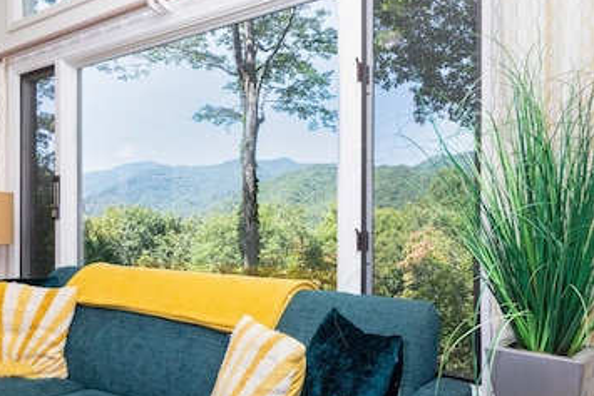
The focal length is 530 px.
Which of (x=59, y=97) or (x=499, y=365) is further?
(x=59, y=97)

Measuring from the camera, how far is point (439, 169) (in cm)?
182

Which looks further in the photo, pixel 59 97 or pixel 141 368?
pixel 59 97

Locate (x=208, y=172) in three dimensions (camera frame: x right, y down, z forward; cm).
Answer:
(-44, -12, 261)

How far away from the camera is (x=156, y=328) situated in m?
1.98

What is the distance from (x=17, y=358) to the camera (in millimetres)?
2111

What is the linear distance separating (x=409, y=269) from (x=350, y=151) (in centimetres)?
50

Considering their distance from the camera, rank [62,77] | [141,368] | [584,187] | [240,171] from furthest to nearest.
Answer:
[62,77]
[240,171]
[141,368]
[584,187]

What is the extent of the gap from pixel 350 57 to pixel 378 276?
85 centimetres

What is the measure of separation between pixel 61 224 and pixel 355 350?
243 centimetres

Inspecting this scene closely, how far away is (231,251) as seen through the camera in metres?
2.49

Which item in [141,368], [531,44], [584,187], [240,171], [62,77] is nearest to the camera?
[584,187]

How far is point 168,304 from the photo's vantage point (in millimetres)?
1985

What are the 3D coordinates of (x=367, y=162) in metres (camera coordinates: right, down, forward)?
(0.27, -0.13, 2.07)

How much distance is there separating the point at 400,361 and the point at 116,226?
85.8 inches

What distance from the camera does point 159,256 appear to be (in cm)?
278

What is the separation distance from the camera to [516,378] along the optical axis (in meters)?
1.13

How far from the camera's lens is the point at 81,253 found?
319 cm

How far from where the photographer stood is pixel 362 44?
2097 millimetres

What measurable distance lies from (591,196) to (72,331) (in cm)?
200

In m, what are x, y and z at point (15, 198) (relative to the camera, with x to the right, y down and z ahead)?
(-1.86, 0.00, 3.43)

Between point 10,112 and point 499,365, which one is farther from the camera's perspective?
point 10,112

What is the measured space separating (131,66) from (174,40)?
0.37 meters
